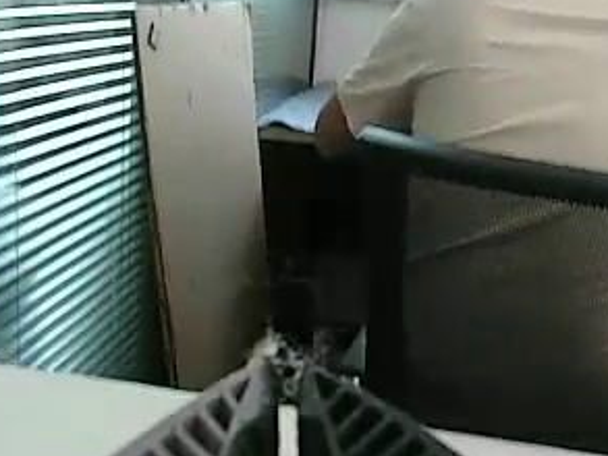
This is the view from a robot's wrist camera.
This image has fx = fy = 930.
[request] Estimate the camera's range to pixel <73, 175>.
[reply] ~112.8 centimetres
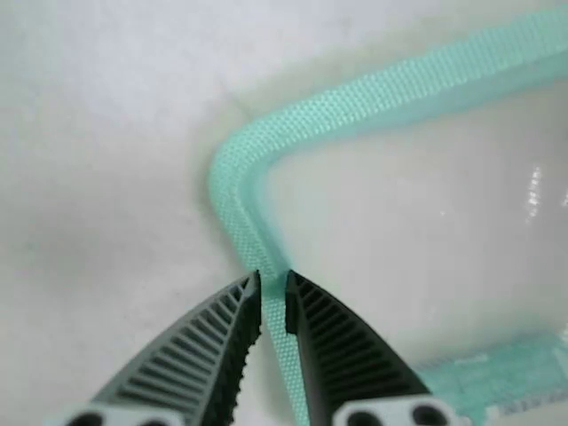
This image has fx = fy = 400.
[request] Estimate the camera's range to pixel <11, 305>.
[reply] ~15.7 centimetres
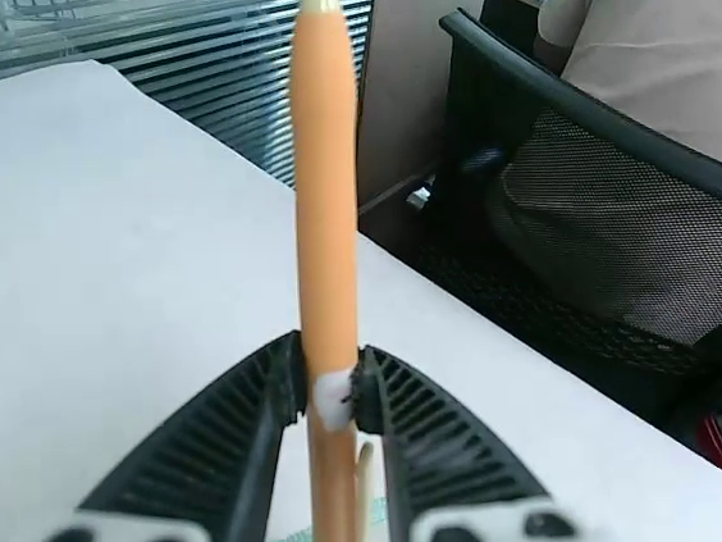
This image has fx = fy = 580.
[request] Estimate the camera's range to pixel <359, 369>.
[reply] ~13.0 centimetres
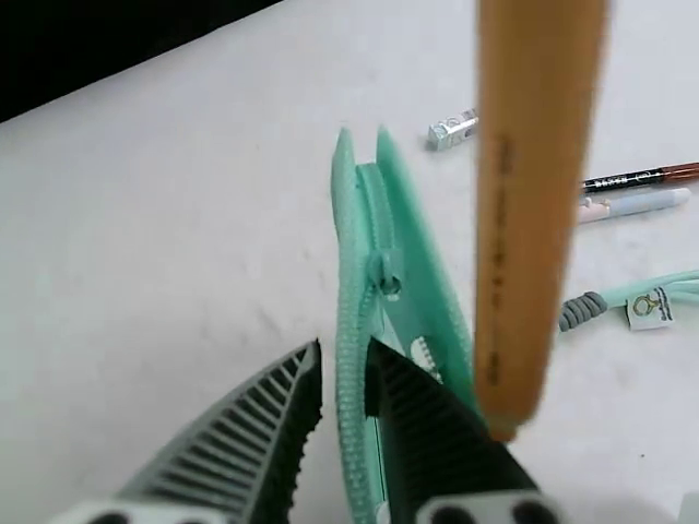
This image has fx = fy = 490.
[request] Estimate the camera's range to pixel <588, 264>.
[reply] ~33.6 centimetres
